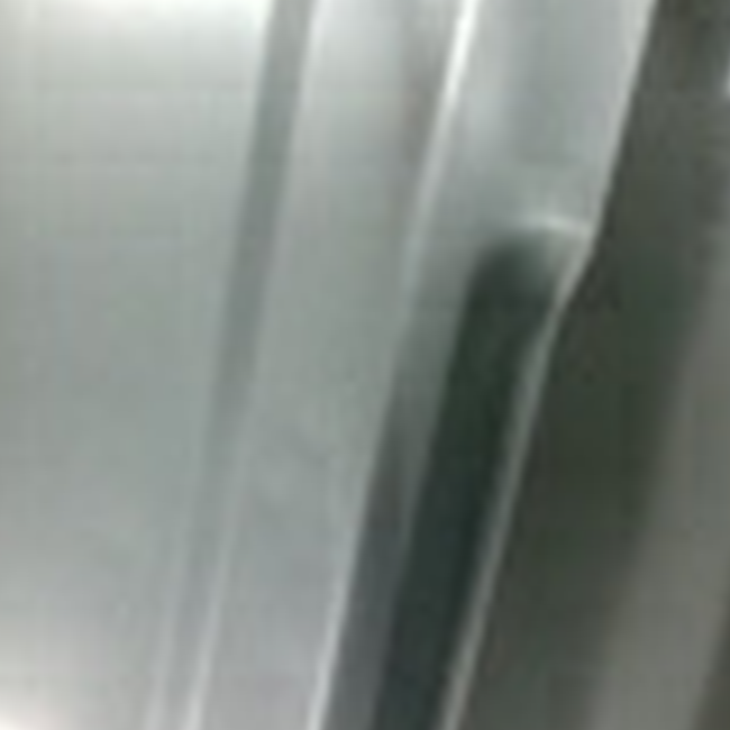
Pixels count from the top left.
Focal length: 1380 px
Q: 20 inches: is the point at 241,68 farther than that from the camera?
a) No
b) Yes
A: a) No
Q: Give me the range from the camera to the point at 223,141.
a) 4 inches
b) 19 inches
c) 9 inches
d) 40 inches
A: c) 9 inches
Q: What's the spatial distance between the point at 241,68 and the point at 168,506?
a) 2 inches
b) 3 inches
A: b) 3 inches
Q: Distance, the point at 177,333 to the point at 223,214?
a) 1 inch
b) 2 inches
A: a) 1 inch
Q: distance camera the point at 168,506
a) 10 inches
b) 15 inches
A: a) 10 inches
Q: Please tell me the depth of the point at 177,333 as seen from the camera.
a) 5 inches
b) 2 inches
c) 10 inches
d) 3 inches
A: c) 10 inches
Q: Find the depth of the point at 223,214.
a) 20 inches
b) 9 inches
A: b) 9 inches
